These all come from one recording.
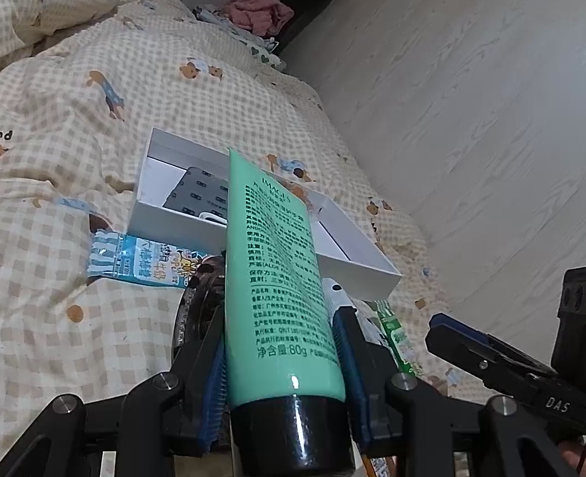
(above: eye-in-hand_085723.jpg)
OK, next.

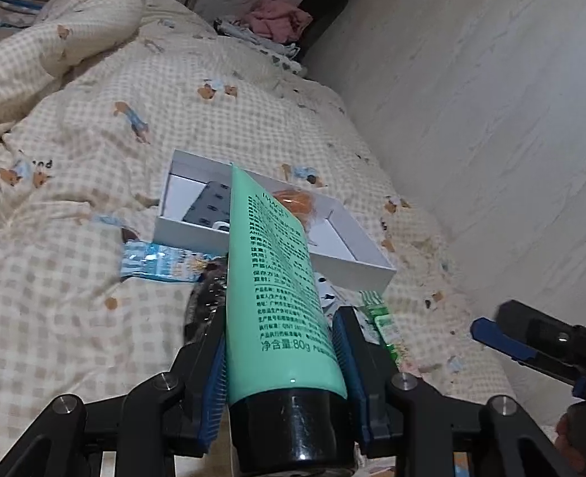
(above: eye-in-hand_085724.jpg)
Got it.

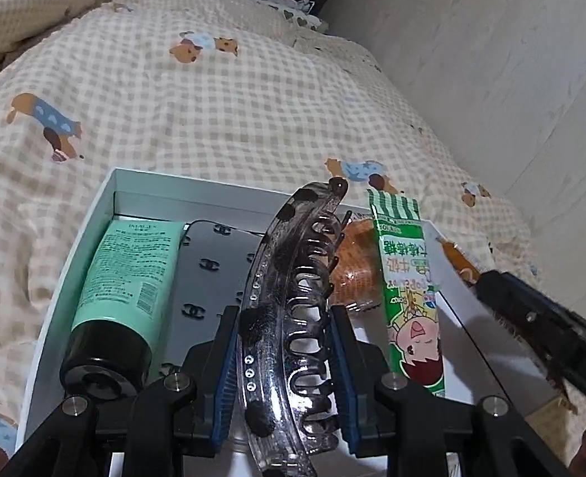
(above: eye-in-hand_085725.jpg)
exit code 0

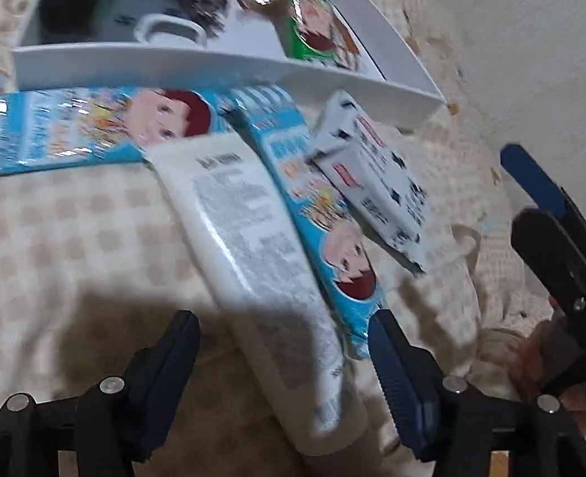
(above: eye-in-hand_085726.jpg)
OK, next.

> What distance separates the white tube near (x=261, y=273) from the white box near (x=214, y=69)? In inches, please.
3.7
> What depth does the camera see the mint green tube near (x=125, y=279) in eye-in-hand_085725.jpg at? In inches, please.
5.4
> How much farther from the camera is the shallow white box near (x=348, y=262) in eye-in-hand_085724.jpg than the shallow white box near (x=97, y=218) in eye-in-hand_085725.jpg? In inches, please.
7.1
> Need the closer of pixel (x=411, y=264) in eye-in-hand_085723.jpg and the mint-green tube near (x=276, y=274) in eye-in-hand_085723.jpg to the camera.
mint-green tube near (x=276, y=274) in eye-in-hand_085723.jpg
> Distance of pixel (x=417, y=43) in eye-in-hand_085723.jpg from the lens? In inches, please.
39.2
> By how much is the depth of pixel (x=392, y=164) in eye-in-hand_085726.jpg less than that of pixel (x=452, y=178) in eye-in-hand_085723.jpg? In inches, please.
26.3
